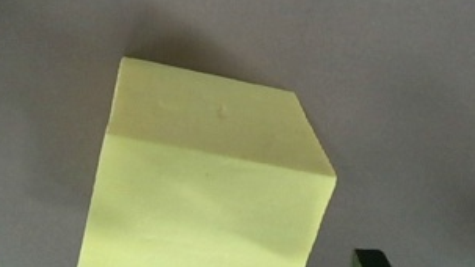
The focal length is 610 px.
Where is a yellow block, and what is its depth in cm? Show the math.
Pixel: (203, 206)
Endpoints: (92, 187), (316, 234)
Apparent size = √((316 − 92)² + (234 − 187)²) = 229 px
Physical size ≈ 5.9 cm
Depth = focal length × physical size / apparent size = 610 × 5.9 / 229 = 15.7 cm
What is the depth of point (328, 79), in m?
0.215
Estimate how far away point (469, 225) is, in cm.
23.8
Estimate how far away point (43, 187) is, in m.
0.222
